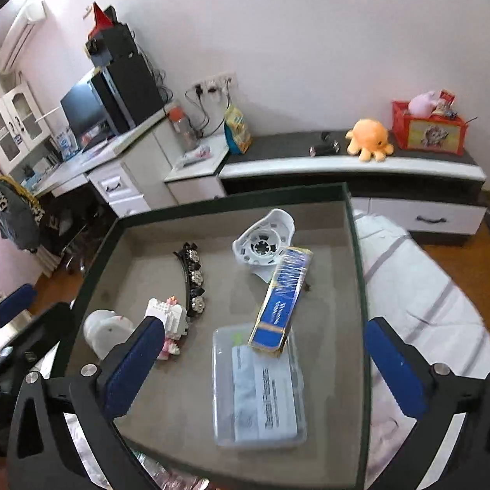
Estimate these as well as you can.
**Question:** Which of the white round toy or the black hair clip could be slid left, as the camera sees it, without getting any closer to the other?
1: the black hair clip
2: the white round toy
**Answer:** 2: the white round toy

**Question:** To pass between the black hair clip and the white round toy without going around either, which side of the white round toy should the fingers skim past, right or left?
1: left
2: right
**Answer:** 2: right

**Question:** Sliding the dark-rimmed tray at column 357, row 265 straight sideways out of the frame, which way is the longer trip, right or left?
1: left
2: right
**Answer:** 1: left

